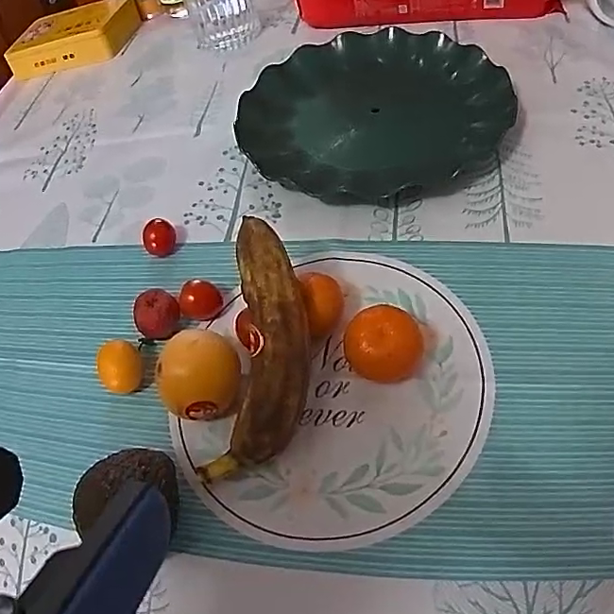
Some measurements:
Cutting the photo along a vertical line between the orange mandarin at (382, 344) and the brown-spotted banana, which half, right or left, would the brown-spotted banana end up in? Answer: left
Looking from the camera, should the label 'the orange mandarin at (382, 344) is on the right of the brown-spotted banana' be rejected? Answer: no
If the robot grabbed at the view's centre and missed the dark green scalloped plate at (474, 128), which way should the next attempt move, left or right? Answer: right
